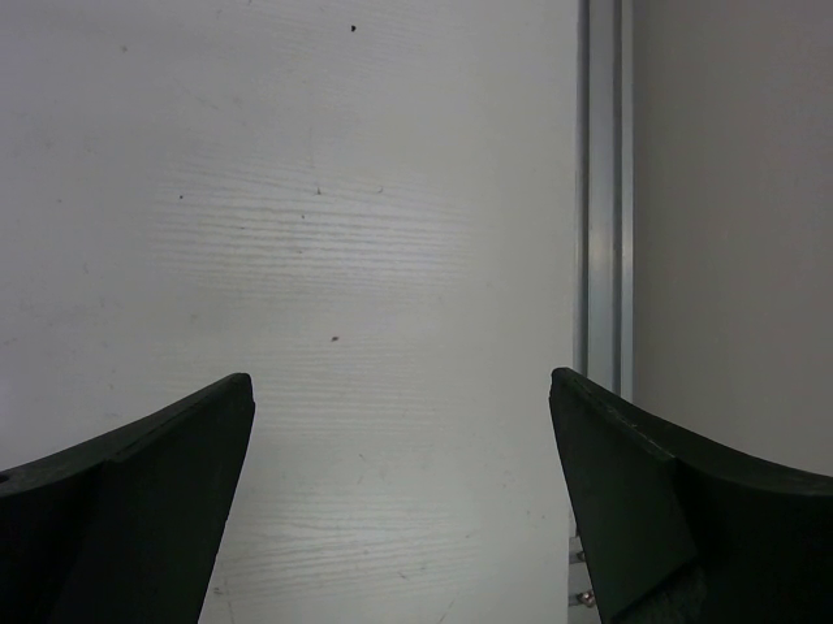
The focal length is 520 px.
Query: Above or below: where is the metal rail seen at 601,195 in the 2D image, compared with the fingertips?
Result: Above
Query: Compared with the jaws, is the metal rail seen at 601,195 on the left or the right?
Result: Right
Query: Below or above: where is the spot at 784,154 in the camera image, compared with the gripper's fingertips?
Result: Above
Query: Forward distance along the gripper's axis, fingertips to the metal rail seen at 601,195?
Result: 231 mm
